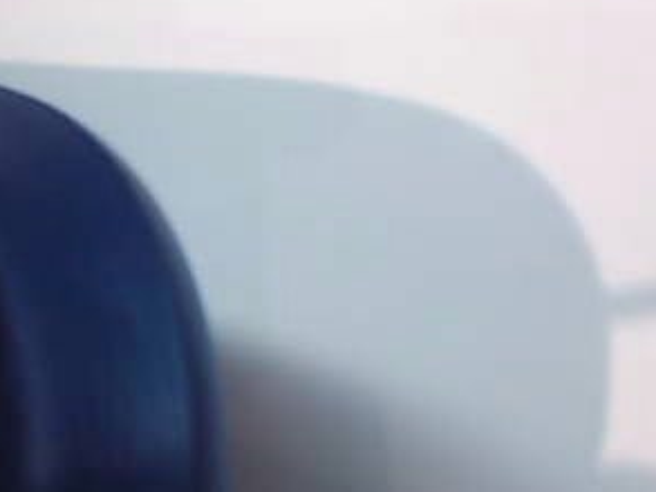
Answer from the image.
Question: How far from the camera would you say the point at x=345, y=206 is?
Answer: The point at x=345, y=206 sits about 7.2 in away.

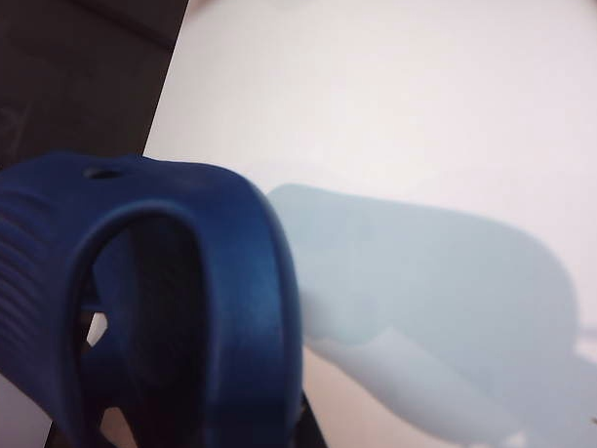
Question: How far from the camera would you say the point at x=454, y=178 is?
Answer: The point at x=454, y=178 sits about 10.5 in away.

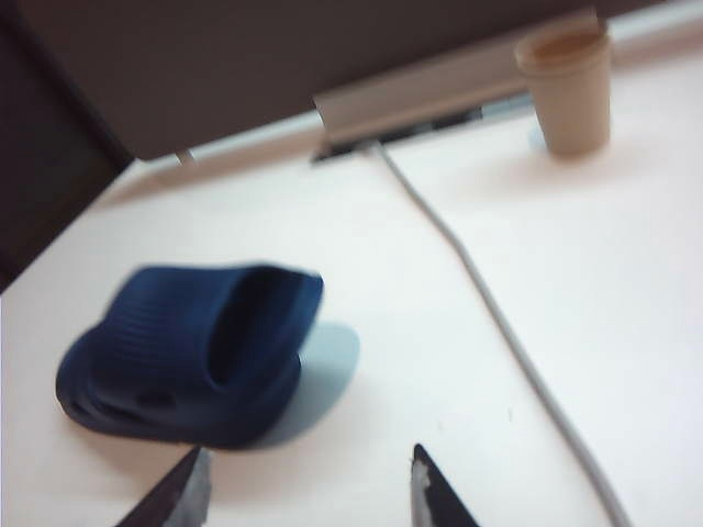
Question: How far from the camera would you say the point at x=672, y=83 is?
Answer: The point at x=672, y=83 sits about 18.7 in away.

